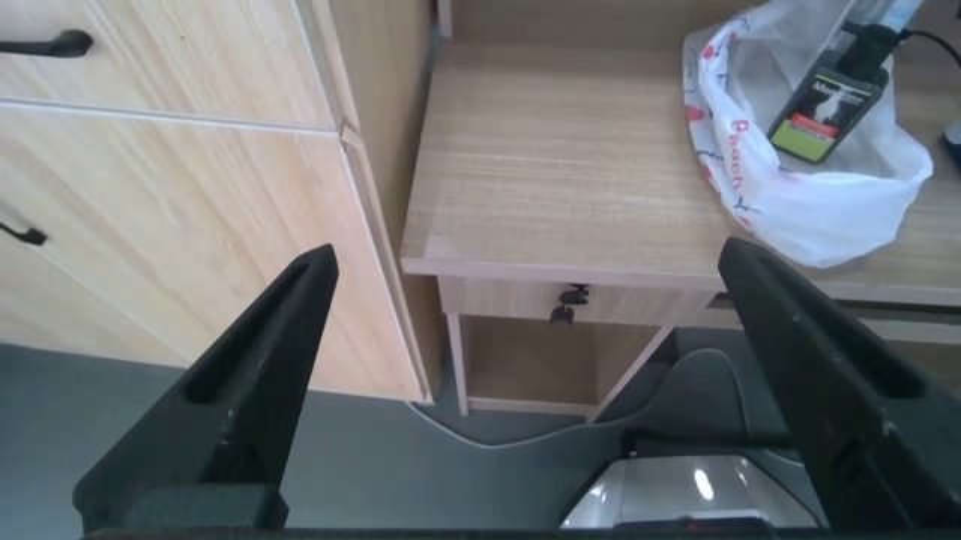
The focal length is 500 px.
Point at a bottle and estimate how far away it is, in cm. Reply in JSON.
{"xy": [835, 96], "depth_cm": 46.0}
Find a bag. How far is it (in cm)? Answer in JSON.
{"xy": [822, 210], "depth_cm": 40.4}
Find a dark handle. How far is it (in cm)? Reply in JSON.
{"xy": [71, 44], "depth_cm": 32.6}
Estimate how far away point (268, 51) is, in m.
0.323
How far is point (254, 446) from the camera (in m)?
0.085
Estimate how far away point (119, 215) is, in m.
0.519
